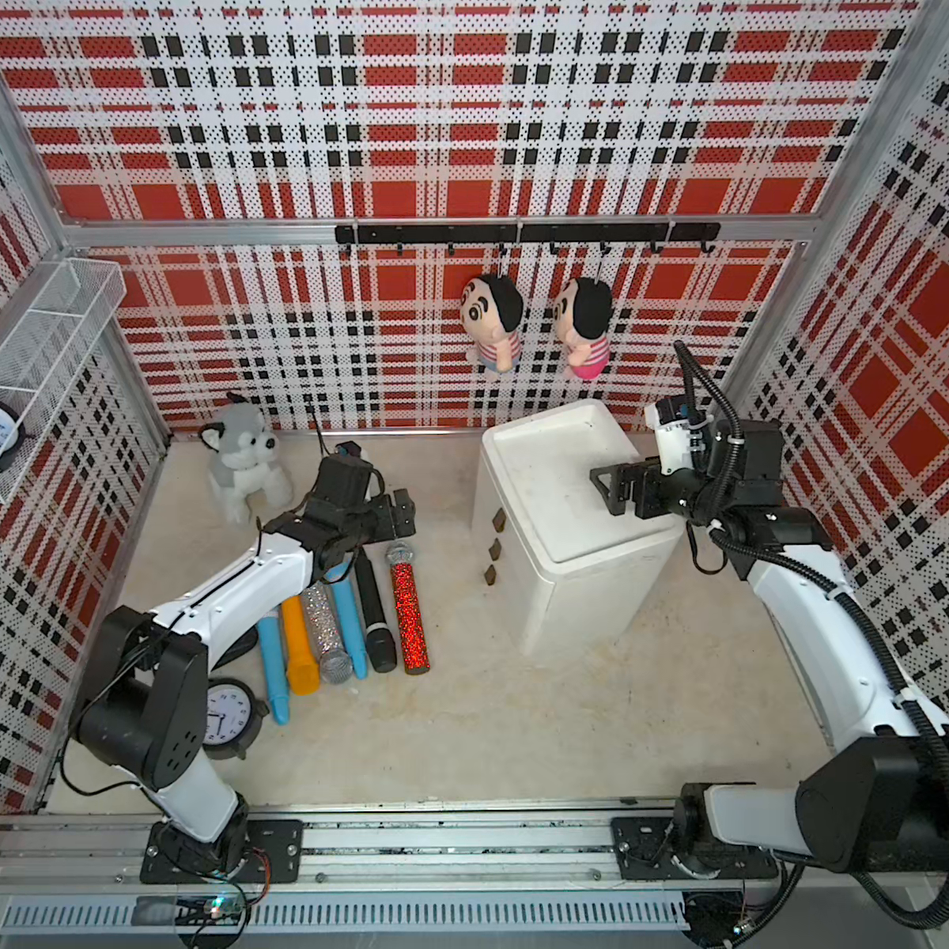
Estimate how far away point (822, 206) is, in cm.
89.3
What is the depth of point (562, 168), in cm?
86.3
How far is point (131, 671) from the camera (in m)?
0.507
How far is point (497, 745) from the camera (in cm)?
83.9
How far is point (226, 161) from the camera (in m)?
0.849
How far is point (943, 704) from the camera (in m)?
0.736
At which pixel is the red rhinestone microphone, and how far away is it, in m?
(410, 626), 0.925 m
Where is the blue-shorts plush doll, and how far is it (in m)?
(492, 308), 0.928 m
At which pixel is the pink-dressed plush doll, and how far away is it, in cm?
(583, 306), 95.5 cm
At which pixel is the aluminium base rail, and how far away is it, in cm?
(584, 871), 74.1 cm
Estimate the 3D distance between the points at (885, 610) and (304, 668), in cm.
84.4
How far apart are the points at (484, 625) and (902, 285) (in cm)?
76.5
